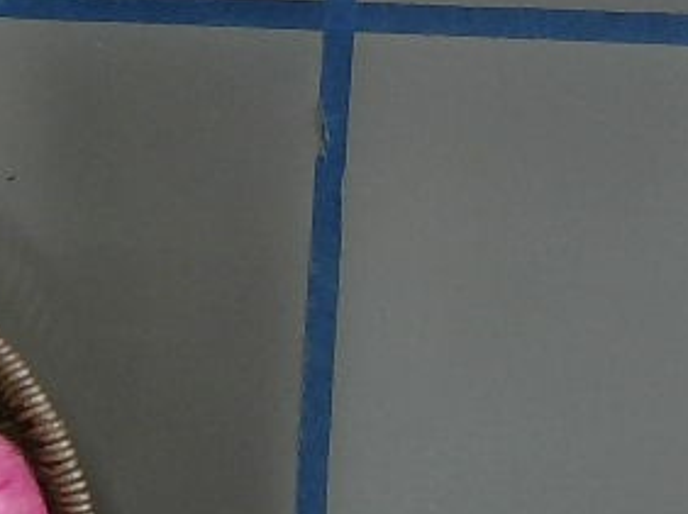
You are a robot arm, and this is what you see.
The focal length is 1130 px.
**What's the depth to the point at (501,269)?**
36.8 cm

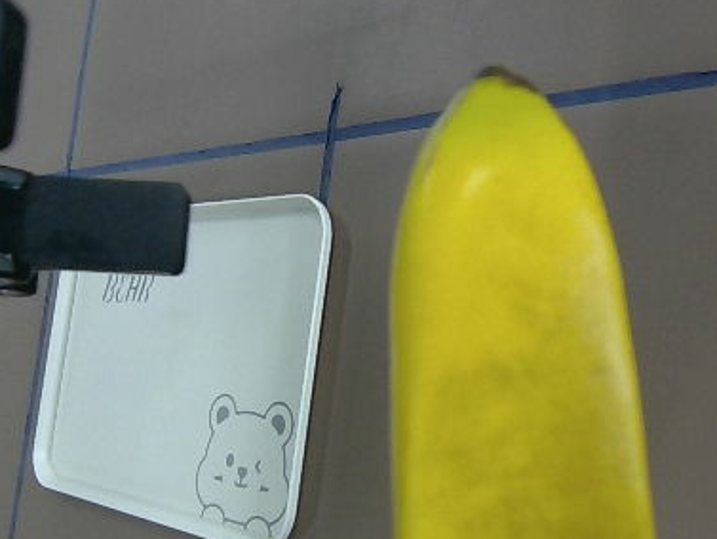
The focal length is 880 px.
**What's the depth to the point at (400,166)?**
61.7 cm

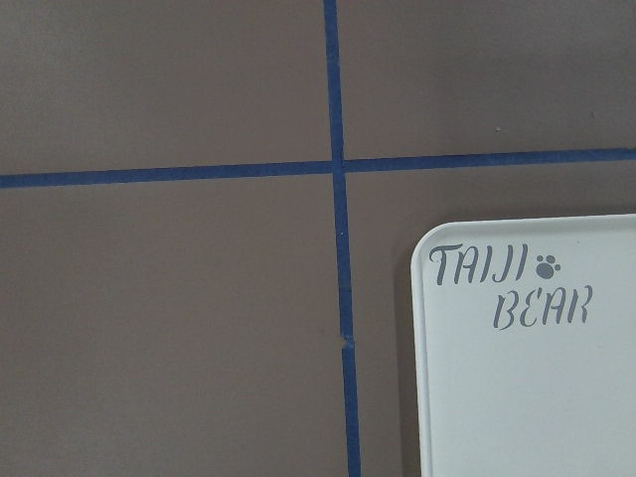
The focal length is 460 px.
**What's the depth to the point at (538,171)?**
36.4 cm

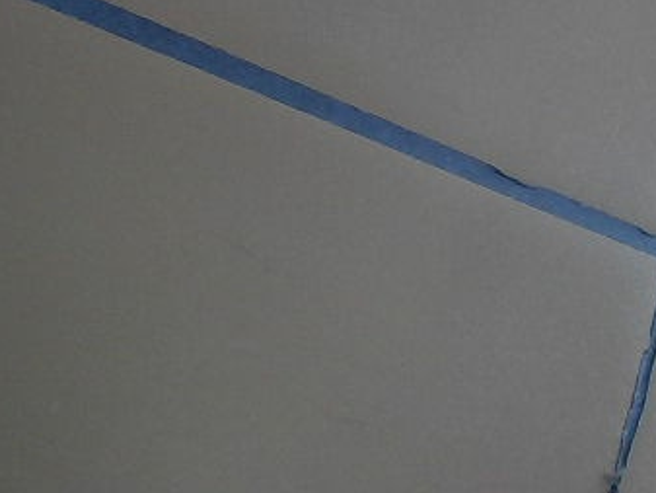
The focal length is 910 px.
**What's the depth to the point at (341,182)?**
35.9 cm

